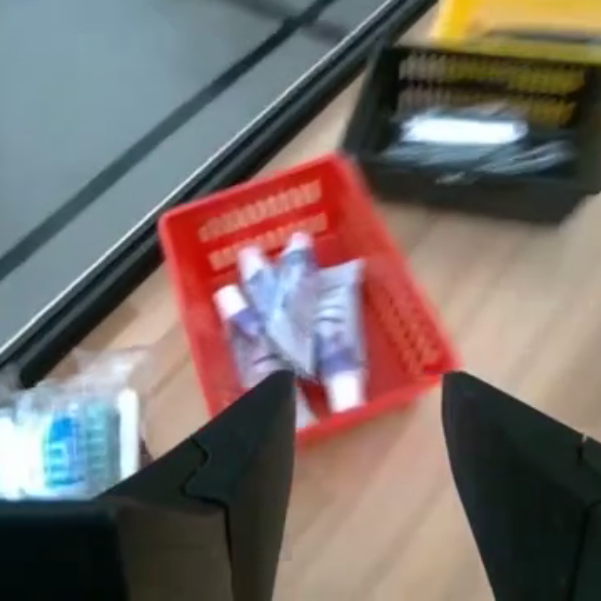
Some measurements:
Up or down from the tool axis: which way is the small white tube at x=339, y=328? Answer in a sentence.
To aim directly at the small white tube at x=339, y=328, the end effector must shift, in its own frame, down.

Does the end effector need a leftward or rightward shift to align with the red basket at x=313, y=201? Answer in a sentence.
To grasp the red basket at x=313, y=201, the jaws have to slide left.

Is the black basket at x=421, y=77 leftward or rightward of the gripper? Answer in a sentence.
To reach the black basket at x=421, y=77, the hand has to go right.

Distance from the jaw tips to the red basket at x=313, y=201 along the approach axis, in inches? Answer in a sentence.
Ignoring sideways offset, the red basket at x=313, y=201 is ahead of the fingertips along the gripper's pointing direction by 9.2 inches.

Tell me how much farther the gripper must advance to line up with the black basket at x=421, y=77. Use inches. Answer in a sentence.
The forward distance from the fingertips along the approach axis to the black basket at x=421, y=77 is 12.2 inches.

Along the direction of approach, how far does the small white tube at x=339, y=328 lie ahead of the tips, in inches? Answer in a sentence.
Along the gripper's pointing direction, the small white tube at x=339, y=328 lies ahead of the fingertips by 7.0 inches.

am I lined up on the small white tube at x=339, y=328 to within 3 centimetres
no

